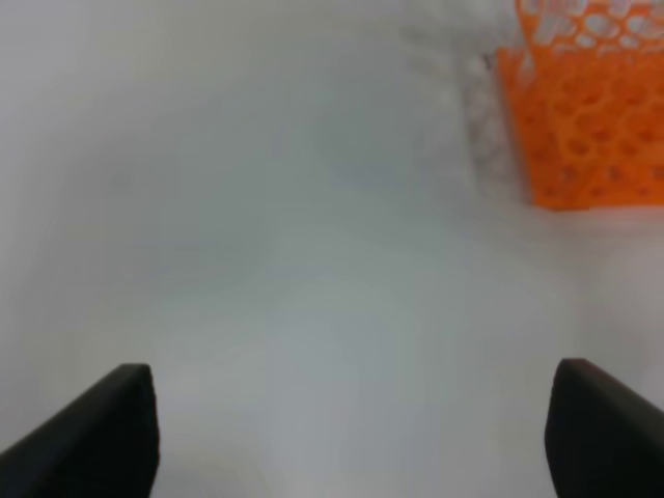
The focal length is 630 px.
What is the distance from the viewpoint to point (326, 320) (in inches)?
15.34

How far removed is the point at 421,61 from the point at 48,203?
328 millimetres

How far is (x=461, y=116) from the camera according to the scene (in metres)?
0.513

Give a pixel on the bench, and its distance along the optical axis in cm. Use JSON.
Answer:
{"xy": [260, 208], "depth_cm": 44.5}

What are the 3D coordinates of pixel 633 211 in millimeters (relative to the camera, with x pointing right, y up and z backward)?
(216, 24, -455)

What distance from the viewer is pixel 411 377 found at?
36.8cm

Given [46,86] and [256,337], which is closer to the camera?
[256,337]

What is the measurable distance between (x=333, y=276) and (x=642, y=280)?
0.203 metres

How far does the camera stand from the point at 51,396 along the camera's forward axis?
35.2 centimetres

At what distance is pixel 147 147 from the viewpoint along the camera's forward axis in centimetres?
47.8

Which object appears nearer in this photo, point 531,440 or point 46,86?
point 531,440

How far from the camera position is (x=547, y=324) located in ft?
1.293

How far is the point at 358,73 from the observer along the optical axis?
54.4 cm

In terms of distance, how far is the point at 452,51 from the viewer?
568 millimetres

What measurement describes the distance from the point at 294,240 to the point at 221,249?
49 mm

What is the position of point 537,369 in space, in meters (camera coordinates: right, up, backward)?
(0.122, -0.074, -0.375)

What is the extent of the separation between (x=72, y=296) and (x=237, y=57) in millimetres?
262
